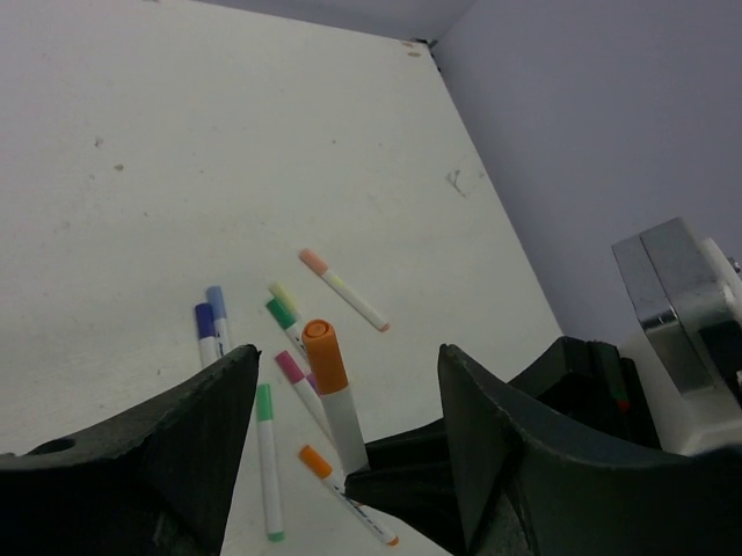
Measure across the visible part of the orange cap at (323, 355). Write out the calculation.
Real size ≈ 1.2 cm
Endpoints: (308, 360), (338, 352)
Size in the image = √((338 - 308)² + (360 - 352)²) = 31 px
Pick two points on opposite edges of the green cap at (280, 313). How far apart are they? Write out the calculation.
Real size ≈ 3.0 cm
Endpoints: (271, 300), (290, 326)
Size in the image = √((290 - 271)² + (326 - 300)²) = 32 px
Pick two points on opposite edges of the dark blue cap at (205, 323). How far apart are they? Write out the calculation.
Real size ≈ 2.9 cm
Endpoints: (202, 303), (207, 337)
Size in the image = √((207 - 202)² + (337 - 303)²) = 34 px
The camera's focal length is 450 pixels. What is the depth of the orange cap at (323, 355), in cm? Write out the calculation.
Distance = focal length × real size / size in the image = 450 × 1.2 / 31 = 17.4 cm
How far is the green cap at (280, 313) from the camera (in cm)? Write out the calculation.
Distance = focal length × real size / size in the image = 450 × 3.0 / 32 = 42.2 cm
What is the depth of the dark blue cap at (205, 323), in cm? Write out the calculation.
Distance = focal length × real size / size in the image = 450 × 2.9 / 34 = 38.4 cm
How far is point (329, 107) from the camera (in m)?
0.572
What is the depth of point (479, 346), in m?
0.574
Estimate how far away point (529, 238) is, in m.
0.764
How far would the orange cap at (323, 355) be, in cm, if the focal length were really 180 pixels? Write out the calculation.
Distance = focal length × real size / size in the image = 180 × 1.2 / 31 = 7.0 cm
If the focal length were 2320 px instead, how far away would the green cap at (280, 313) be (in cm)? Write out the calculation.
Distance = focal length × real size / size in the image = 2320 × 3.0 / 32 = 217.5 cm
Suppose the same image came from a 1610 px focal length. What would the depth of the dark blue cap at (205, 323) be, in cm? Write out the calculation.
Distance = focal length × real size / size in the image = 1610 × 2.9 / 34 = 137.3 cm
